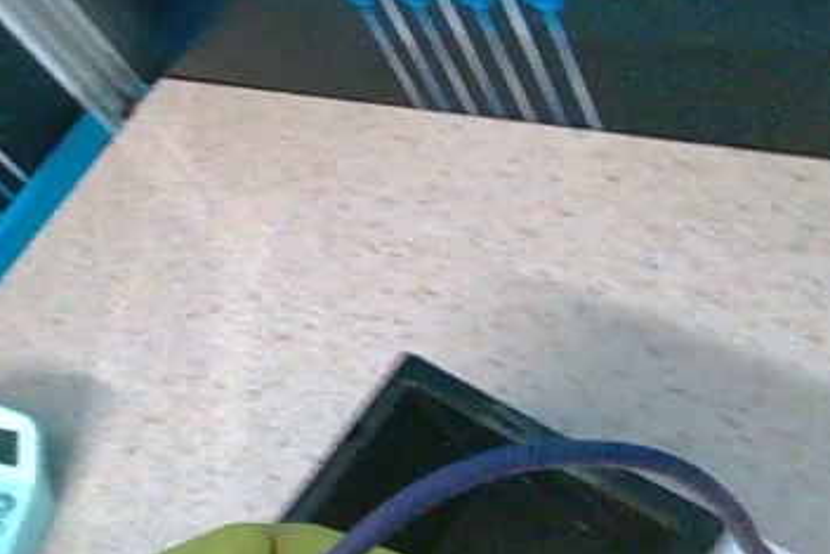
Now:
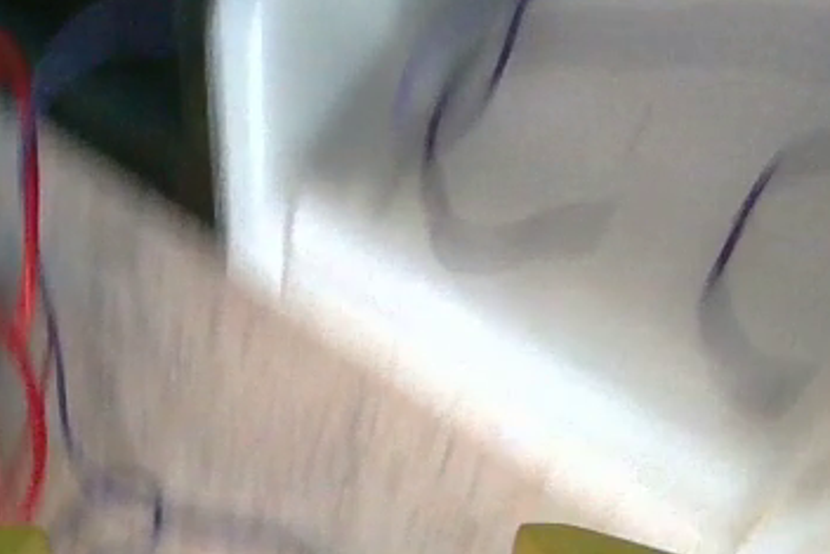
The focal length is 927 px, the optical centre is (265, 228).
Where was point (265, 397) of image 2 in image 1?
out of view
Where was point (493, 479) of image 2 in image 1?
out of view
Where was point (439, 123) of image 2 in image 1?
out of view
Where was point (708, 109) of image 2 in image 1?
out of view
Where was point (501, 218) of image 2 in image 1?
out of view
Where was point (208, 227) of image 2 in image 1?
out of view
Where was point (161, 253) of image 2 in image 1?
out of view
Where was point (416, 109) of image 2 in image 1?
out of view
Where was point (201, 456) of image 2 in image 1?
out of view
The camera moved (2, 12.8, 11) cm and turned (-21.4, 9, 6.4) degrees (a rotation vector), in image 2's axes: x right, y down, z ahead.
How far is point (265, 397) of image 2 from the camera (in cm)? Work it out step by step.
Match in image 1: out of view, so can't triangulate
Depth ≈ 21.8 cm
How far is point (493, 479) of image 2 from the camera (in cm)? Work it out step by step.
Match in image 1: out of view, so can't triangulate
Depth ≈ 19.0 cm
